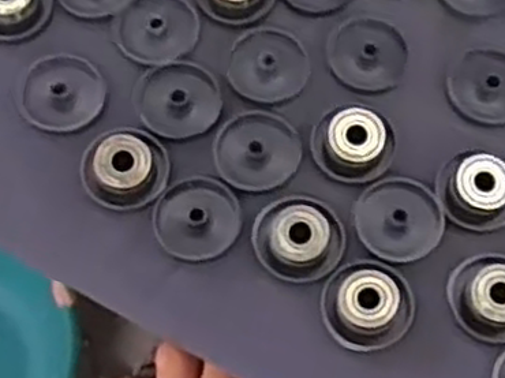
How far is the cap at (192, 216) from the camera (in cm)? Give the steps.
Edge pixels: (153, 221), (242, 221)
Real span ≈ 3.4 cm
Span in the image = 242 - 153 = 89 px
Focal length ≈ 960 px
Depth = focal length · real span / span in the image = 960 · 3.4 / 89 = 36.7 cm
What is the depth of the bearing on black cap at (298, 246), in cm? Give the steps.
Edge pixels: (252, 240), (343, 240)
Real span ≈ 3.4 cm
Span in the image = 343 - 252 = 91 px
Depth = focal length · real span / span in the image = 960 · 3.4 / 91 = 35.9 cm
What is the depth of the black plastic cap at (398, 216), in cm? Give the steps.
Edge pixels: (353, 223), (445, 223)
Real span ≈ 3.6 cm
Span in the image = 445 - 353 = 92 px
Depth = focal length · real span / span in the image = 960 · 3.6 / 92 = 37.6 cm
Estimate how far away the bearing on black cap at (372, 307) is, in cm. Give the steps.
Edge pixels: (321, 307), (413, 307)
Real span ≈ 3.4 cm
Span in the image = 413 - 321 = 92 px
Depth = focal length · real span / span in the image = 960 · 3.4 / 92 = 35.5 cm
